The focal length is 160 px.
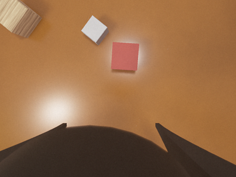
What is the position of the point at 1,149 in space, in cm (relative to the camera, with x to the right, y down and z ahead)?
(-23.4, 12.3, 31.9)

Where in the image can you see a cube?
(95,30)

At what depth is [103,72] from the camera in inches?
11.68

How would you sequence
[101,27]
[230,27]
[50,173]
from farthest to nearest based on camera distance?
[230,27] → [101,27] → [50,173]

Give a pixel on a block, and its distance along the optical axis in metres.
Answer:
(125,56), 0.251 metres

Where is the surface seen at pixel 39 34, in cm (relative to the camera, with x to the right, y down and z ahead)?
(-14.4, -9.9, 29.4)

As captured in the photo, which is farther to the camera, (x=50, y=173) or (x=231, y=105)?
(x=231, y=105)

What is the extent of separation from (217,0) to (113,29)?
0.612 feet

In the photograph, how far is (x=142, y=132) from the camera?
0.306 m

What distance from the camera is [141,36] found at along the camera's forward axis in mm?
287

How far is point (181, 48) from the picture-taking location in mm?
287

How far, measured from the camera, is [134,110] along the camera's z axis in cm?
30.2

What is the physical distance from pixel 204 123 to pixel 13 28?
1.203 feet

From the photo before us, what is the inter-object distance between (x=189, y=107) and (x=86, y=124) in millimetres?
198

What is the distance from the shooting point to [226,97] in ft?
0.962

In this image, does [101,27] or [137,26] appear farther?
[137,26]

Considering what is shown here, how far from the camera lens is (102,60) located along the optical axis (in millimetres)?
294

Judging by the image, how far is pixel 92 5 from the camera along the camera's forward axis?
285 millimetres

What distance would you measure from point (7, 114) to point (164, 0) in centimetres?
36.2
